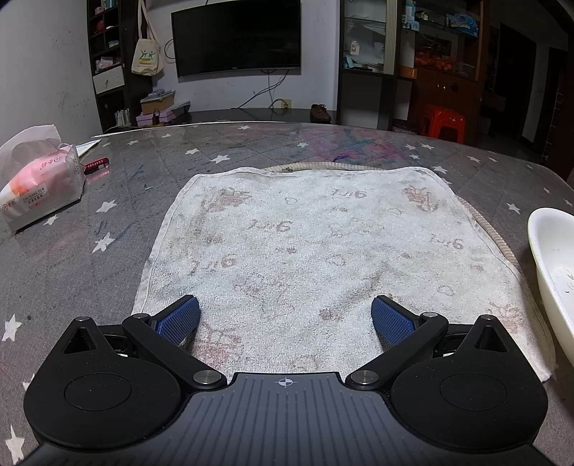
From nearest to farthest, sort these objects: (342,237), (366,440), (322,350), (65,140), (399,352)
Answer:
(366,440) < (399,352) < (322,350) < (342,237) < (65,140)

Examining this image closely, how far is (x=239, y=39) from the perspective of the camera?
1699mm

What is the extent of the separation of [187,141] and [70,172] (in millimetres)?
201

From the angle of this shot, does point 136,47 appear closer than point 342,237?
No

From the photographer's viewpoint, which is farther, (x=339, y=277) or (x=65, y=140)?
(x=65, y=140)

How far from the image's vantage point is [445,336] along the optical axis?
0.273 ft

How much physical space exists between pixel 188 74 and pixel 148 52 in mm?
440

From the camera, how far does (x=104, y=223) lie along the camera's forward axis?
0.221 meters

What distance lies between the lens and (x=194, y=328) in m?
0.143

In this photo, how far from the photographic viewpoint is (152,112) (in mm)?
1883

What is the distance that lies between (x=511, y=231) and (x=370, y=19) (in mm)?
1960

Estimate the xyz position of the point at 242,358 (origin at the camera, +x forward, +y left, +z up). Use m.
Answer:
(0.131, 0.023, -0.065)

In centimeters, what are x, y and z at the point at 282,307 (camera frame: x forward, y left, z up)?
(15.8, 0.2, -4.3)

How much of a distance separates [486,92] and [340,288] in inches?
181.20

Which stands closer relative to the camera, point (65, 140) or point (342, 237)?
point (342, 237)

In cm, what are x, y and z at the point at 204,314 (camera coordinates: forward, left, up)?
(15.2, 4.9, -4.8)

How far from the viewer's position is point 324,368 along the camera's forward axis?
4.93 inches

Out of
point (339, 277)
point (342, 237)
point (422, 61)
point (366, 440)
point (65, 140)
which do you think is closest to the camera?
point (366, 440)

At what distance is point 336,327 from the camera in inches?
5.73

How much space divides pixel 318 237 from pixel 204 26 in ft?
7.568

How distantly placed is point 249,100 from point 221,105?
0.266m

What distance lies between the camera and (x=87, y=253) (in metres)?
0.186

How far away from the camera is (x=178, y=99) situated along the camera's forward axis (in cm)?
209.0
